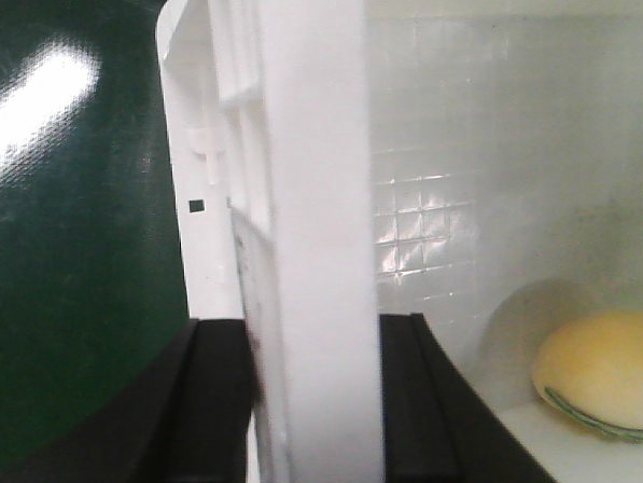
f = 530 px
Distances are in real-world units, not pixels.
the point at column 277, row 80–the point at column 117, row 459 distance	5.2 cm.
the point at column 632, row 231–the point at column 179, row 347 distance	37.3 cm.
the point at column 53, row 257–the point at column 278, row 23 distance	31.4 cm.
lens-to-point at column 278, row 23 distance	6.9 cm.
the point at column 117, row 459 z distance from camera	6.5 cm.
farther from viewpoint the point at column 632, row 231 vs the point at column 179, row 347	The point at column 632, row 231.
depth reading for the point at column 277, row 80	7.1 cm.
